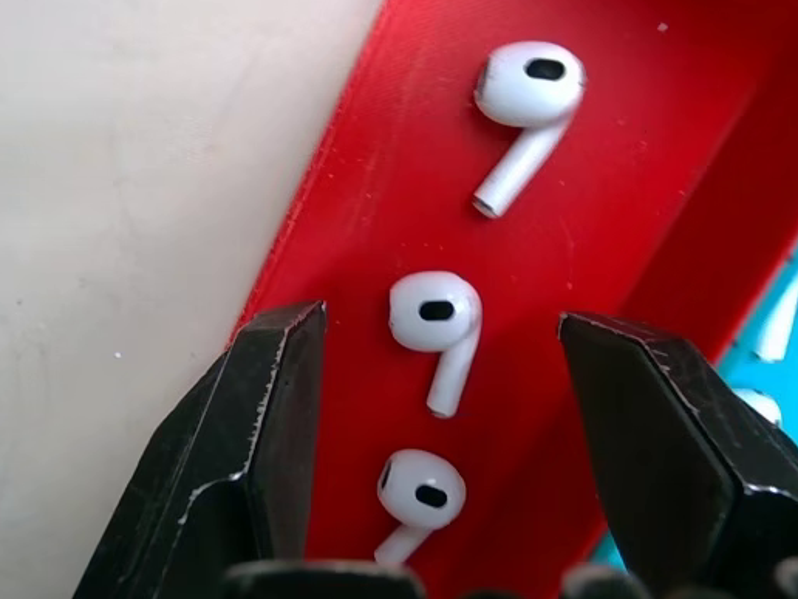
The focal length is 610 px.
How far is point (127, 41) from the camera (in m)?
0.106
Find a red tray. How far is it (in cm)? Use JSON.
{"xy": [718, 121], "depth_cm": 11.7}
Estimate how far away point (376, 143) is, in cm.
11.1
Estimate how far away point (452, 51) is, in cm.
10.9
